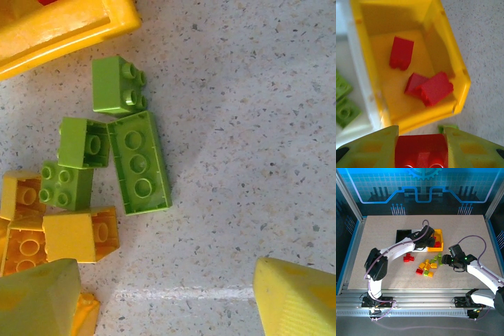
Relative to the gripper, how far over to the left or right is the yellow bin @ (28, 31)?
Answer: Left: 8.5 centimetres
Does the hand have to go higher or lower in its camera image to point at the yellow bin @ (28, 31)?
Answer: Up
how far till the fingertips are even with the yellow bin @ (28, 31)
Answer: ~12.0 centimetres
